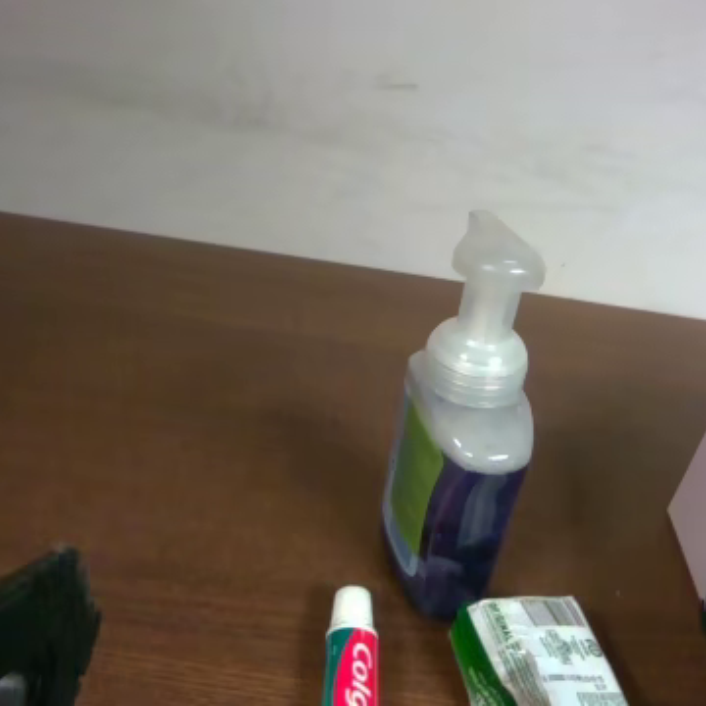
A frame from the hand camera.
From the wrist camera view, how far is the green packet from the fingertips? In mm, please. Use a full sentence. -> The gap from the gripper tips to the green packet is around 171mm.
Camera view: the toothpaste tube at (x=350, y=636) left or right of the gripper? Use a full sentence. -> Relative to my fingers, the toothpaste tube at (x=350, y=636) is on my left.
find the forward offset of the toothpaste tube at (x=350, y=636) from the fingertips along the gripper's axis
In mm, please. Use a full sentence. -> Counting only the direction the gripper points, the toothpaste tube at (x=350, y=636) is ahead of the jaw tips by 105mm.
